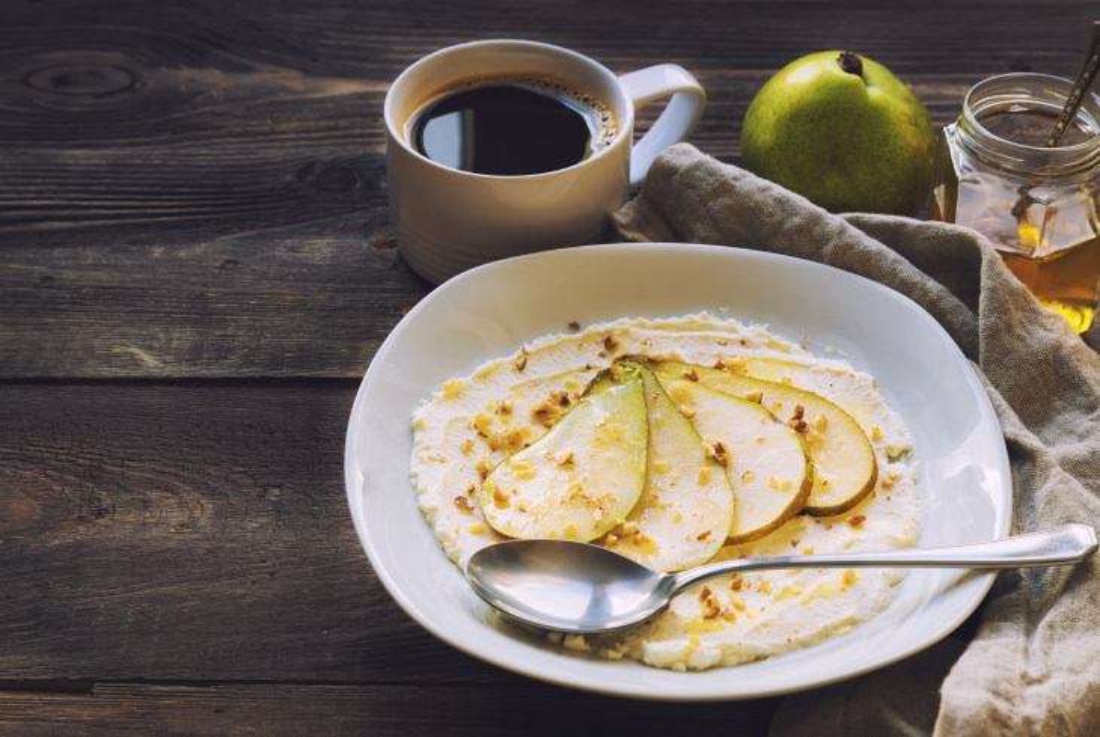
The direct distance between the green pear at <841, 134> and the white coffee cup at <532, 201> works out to 4.8 inches.
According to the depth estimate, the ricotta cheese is 21.5 inches from the camera.
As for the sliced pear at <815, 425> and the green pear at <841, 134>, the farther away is the green pear.
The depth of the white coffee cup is 25.5 inches.
